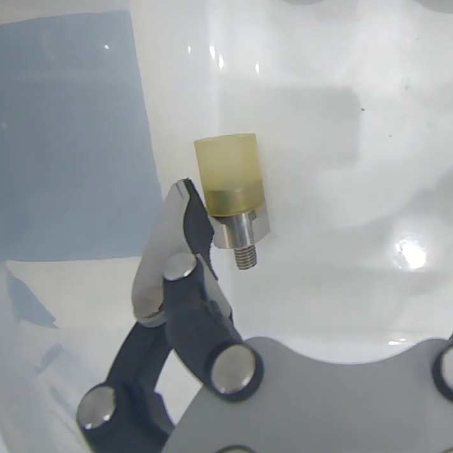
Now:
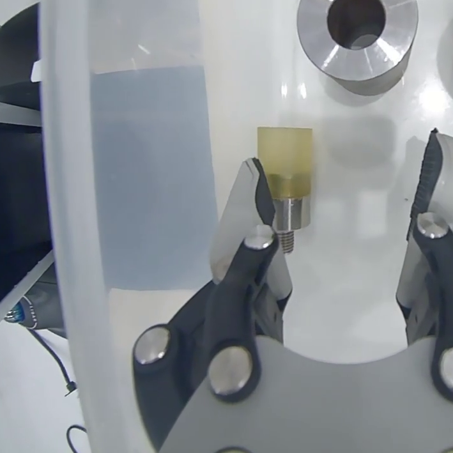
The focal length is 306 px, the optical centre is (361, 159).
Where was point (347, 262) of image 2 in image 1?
[301, 182]
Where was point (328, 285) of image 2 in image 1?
[280, 208]
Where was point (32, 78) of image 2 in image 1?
out of view
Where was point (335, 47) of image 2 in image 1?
out of view
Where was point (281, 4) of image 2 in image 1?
out of view
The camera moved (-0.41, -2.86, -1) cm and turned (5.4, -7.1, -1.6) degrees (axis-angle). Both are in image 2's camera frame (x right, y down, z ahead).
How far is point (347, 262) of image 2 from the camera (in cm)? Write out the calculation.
Same point in image 1: (301, 182)
Lens distortion: small
With the camera's turn undone = (301, 182) rotated by (-5.4, 7.1, 1.6) degrees = (338, 210)
Shift in y = 210 - 262 = -52 px
Pixels from centre = 210 - 159 = 51 px
Depth = (focal length * move down - pixels from centre * move ahead) / shift = (306 * (-2.86) - 51 * (-1)) / (-52) = (-875.16 - (-51)) / (-52) = -824.16 / (-52) = 15.8 cm
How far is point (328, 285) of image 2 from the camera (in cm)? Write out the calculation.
Same point in image 1: (280, 208)
Lens distortion: small
With the camera's turn undone = (280, 208) rotated by (-5.4, 7.1, 1.6) degrees = (317, 235)
Shift in y = 235 - 285 = -50 px
Pixels from centre = 235 - 159 = 76 px
Depth = (focal length * move down - pixels from centre * move ahead) / shift = (306 * (-2.86) - 76 * (-1)) / (-50) = (-875.16 - (-76)) / (-50) = -799.16 / (-50) = 16.0 cm
